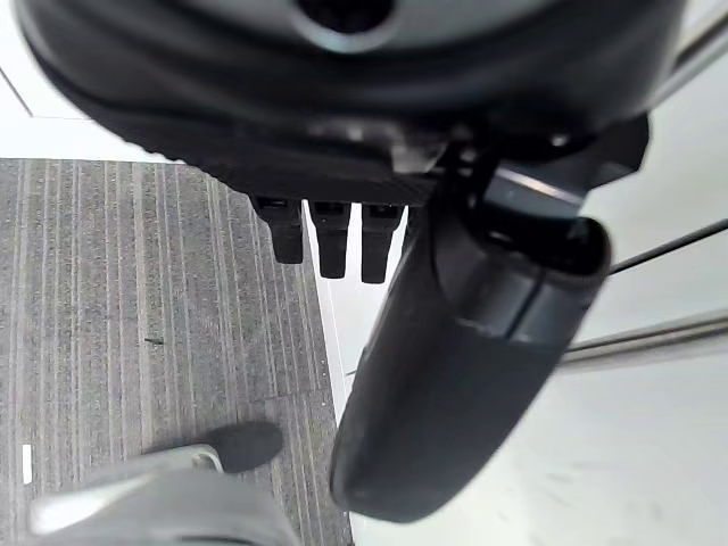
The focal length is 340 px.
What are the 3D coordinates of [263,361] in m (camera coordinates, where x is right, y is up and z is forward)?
(-0.217, -0.139, 0.641)

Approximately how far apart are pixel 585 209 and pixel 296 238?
11.7 centimetres

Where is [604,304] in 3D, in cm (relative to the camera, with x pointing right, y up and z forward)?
(8.7, -0.7, 13.3)

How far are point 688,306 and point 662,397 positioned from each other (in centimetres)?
3.4

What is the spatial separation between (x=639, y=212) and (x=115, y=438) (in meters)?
0.708

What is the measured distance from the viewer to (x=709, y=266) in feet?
0.332

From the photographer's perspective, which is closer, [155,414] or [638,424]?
[638,424]

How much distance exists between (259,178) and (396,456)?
68mm

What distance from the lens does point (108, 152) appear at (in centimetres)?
62.3

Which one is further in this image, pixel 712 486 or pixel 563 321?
pixel 712 486

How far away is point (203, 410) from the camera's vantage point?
588 mm

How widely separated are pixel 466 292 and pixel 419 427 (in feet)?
0.102

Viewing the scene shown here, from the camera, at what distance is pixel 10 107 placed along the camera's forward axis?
0.489 metres

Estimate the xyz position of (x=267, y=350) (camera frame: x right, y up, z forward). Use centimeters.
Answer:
(-21.1, -12.1, 64.9)

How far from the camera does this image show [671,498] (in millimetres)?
120

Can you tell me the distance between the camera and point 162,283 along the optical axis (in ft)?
2.052

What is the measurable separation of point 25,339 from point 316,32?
2.463 ft

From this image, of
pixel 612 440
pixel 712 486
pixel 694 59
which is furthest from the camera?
pixel 612 440

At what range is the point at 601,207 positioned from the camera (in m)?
0.131

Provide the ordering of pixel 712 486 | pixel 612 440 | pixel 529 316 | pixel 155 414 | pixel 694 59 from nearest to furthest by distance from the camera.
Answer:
pixel 529 316 → pixel 694 59 → pixel 712 486 → pixel 612 440 → pixel 155 414

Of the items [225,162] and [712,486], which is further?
[712,486]

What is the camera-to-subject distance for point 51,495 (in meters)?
0.497

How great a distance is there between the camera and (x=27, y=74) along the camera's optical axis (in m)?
0.451
